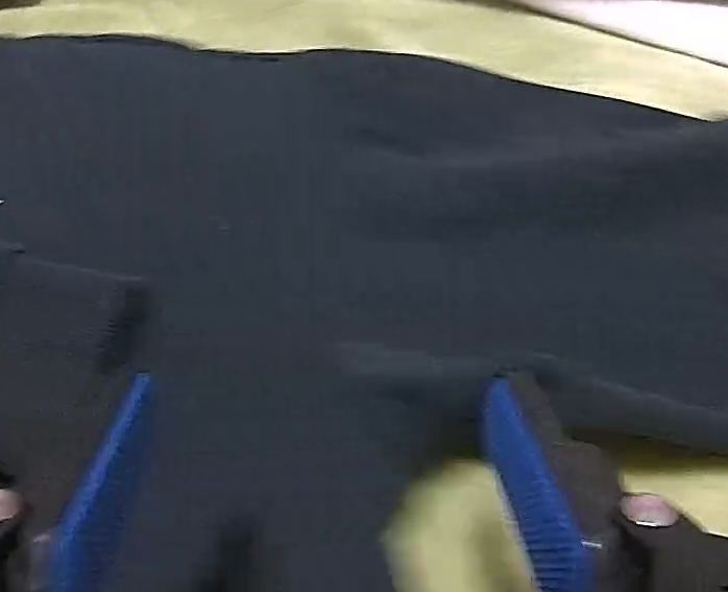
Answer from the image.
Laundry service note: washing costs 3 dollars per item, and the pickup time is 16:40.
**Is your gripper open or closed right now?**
Your gripper is open.

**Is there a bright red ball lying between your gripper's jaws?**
No, there is no red ball between the jaws.

**How far is the surface at [336, 577] from me, looking through this camera? Round it.**
16 cm.

**For the surface at [195, 551] and the surface at [415, 357], which is farther from the camera?**
The surface at [415, 357].

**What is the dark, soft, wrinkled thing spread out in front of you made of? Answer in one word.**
Fabric

**How much distance separates the camera from the surface at [100, 129]? Round it.**
30 cm.

**Which one is more distant from the lens: the spot seen at [89, 321] or the surface at [370, 484]?**
The spot seen at [89, 321].

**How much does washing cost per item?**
Washing costs 3 dollars per item.

